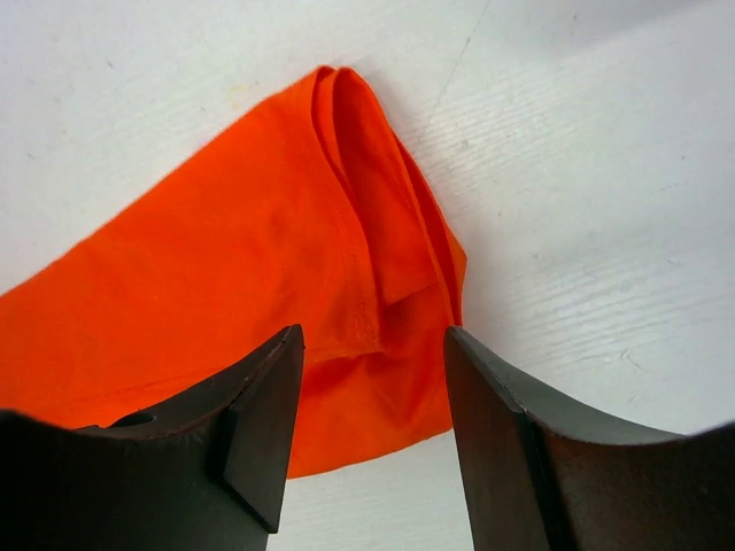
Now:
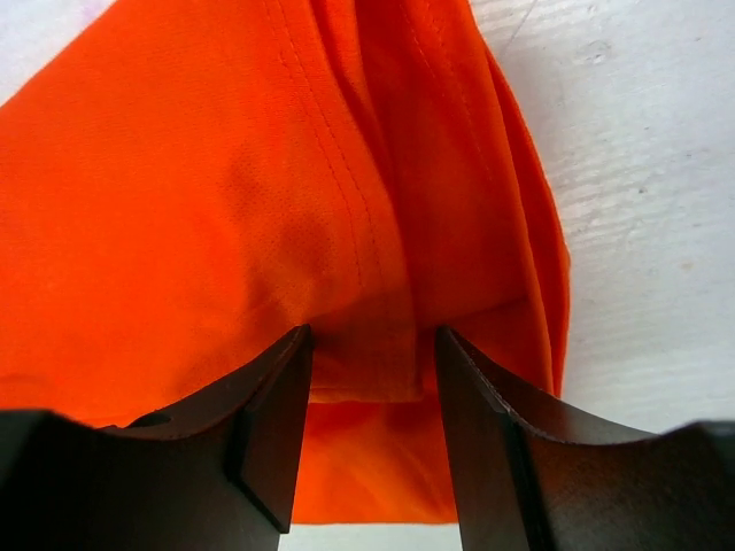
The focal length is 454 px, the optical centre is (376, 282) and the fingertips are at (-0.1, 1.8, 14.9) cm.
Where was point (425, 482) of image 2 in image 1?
[393, 414]
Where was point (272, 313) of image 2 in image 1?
[292, 298]
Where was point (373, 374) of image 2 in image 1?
[352, 334]
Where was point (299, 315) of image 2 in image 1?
[307, 298]
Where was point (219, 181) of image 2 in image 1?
[265, 224]
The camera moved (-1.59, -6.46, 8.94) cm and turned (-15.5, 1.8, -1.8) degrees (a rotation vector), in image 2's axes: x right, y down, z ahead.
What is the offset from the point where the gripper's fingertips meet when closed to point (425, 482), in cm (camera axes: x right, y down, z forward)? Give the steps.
Match in image 1: (393, 414)
Lens distortion: small
With the camera's turn undone = (393, 414) rotated by (15.5, -1.8, 1.8) degrees = (376, 288)
Shift in y = 288 - 482 = -194 px
Pixels from centre = 288 - 282 = 6 px
Depth = (focal length * move down - pixels from centre * move ahead) / shift = (454 * (-6.46) - 6 * 8.94) / (-194) = (-2932.84 - 53.64) / (-194) = -2986.48 / (-194) = 15.4 cm
Right of the camera = (x - centre x) * depth / focal length = (425 - 376) * 15.4 / 454 = 1.7 cm
Down from the camera = (y - centre y) * depth / focal length = (482 - 282) * 15.4 / 454 = 6.8 cm
From the fingertips = (right, down, depth) - fingertips = (1.7, 6.8, 15.4) - (-0.1, 1.8, 14.9) = (1.8, 5.0, 0.5) cm
Would the fingertips close on that exact spot? no
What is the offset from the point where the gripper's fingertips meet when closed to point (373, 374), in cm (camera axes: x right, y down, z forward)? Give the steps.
Match in image 1: (352, 334)
Lens distortion: small
With the camera's turn undone = (352, 334) rotated by (15.5, -1.8, 1.8) degrees = (338, 209)
Shift in y = 209 - 374 = -165 px
Pixels from centre = 209 - 282 = -73 px
Depth = (focal length * move down - pixels from centre * move ahead) / shift = (454 * (-6.46) - (-73) * 8.94) / (-165) = (-2932.84 - (-652.62)) / (-165) = -2280.22 / (-165) = 13.8 cm
Right of the camera = (x - centre x) * depth / focal length = (373 - 376) * 13.8 / 454 = -0.1 cm
Down from the camera = (y - centre y) * depth / focal length = (374 - 282) * 13.8 / 454 = 2.8 cm
From the fingertips = (right, down, depth) - fingertips = (-0.1, 2.8, 13.8) - (-0.1, 1.8, 14.9) = (0.0, 1.0, -1.1) cm
Would the fingertips close on that exact spot? yes
